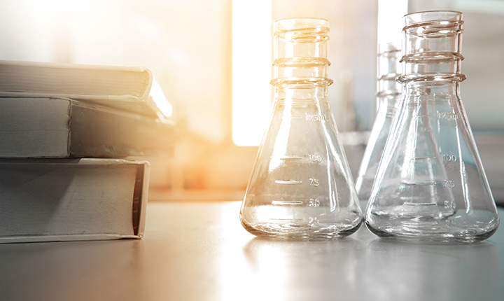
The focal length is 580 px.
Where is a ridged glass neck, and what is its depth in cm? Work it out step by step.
Pixel: (432, 46)
Opposite edges: (426, 80), (438, 11)
Size in the image = √((438 − 426)² + (80 − 11)²) = 70 px
Physical size ≈ 3.8 cm
Distance = focal length × physical size ÷ size in the image = 580 × 3.8 ÷ 70 = 31.5 cm
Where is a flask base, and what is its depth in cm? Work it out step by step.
Pixel: (432, 229)
Opposite edges: (367, 227), (494, 231)
Size in the image = √((494 − 367)² + (231 − 227)²) = 127 px
Physical size ≈ 6.9 cm
Distance = focal length × physical size ÷ size in the image = 580 × 6.9 ÷ 127 = 31.5 cm
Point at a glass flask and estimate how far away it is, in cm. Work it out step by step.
Pixel: (432, 145)
Opposite edges: (430, 11), (432, 240)
Size in the image = √((432 − 430)² + (240 − 11)²) = 229 px
Physical size ≈ 12.6 cm
Distance = focal length × physical size ÷ size in the image = 580 × 12.6 ÷ 229 = 31.9 cm
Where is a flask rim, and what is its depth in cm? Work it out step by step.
Pixel: (430, 17)
Opposite edges: (402, 20), (461, 15)
Size in the image = √((461 − 402)² + (20 − 15)²) = 59 px
Physical size ≈ 3.2 cm
Distance = focal length × physical size ÷ size in the image = 580 × 3.2 ÷ 59 = 31.5 cm
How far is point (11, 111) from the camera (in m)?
0.306
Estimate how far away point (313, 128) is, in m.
0.329
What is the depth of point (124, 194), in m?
0.329
